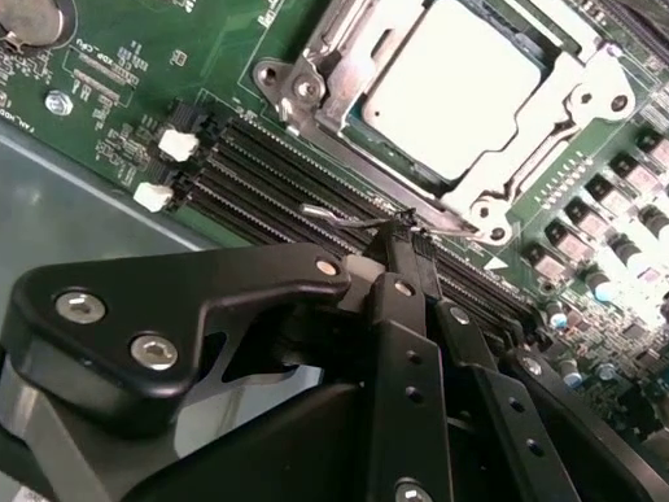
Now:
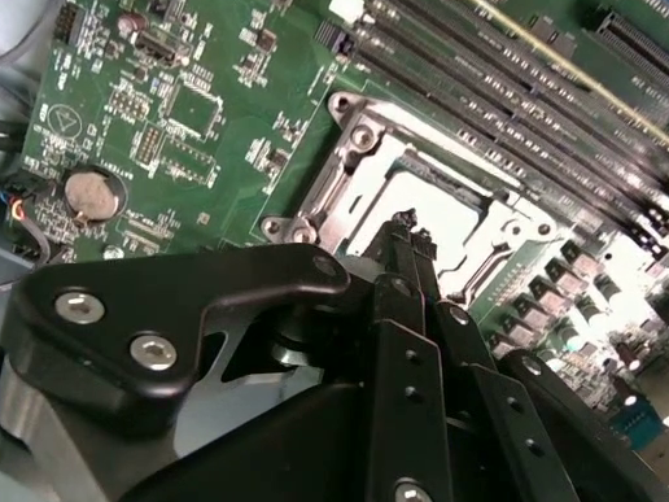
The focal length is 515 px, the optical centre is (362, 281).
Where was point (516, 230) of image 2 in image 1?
[586, 97]
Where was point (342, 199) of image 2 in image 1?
[364, 32]
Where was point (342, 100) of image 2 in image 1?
out of view
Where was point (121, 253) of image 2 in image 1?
[68, 105]
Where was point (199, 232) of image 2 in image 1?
[172, 78]
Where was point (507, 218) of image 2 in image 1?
[577, 80]
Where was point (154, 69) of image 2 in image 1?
out of view
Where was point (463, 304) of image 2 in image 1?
[504, 200]
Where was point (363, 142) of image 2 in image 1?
out of view
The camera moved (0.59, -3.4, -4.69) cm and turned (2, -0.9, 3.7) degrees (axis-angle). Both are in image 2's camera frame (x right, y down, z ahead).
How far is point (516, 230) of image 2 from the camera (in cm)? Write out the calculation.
Same point in image 1: (586, 97)
Lens distortion: small
Corrected for the turn = (586, 97) rotated by (-2, 0.9, -3.7) degrees = (581, 102)
Disparity in y = 102 - 230 = -128 px
Pixels from centre = 102 - 281 = -179 px
Depth = (focal length · move down - pixels from centre · move ahead) / disparity = (515 · (-3.4) - (-179) · (-4.69)) / (-128) = (-1751 - 839.51) / (-128) = -2590.51 / (-128) = 20.2 cm
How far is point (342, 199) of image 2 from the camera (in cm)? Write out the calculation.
Same point in image 1: (364, 32)
Lens distortion: small
Corrected for the turn = (364, 32) rotated by (-2, 0.9, -3.7) degrees = (357, 54)
Disparity in y = 54 - 199 = -145 px
Pixels from centre = 54 - 281 = -227 px
Depth = (focal length · move down - pixels from centre · move ahead) / disparity = (515 · (-3.4) - (-227) · (-4.69)) / (-145) = (-1751 - 1064.63) / (-145) = -2815.63 / (-145) = 19.4 cm
